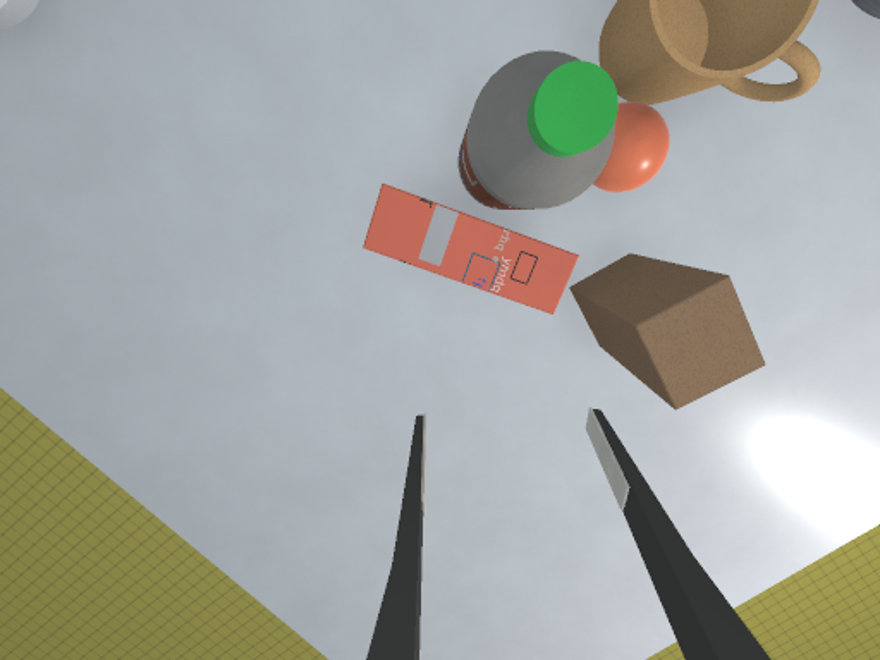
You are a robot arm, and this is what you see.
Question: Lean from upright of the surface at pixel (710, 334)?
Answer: 90°

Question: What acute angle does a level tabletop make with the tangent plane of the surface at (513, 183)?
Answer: 58°

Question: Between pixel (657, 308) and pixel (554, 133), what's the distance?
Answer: 12.4 centimetres

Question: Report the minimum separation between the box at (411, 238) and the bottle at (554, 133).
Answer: 1.2 centimetres

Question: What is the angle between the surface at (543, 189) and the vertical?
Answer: 32°

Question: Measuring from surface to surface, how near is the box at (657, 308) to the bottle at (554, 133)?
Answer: 7.5 centimetres

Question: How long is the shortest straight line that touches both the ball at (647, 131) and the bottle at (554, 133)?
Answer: 1.3 centimetres

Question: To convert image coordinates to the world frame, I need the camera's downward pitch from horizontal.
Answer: 74°

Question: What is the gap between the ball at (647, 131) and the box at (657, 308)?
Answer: 4.9 centimetres

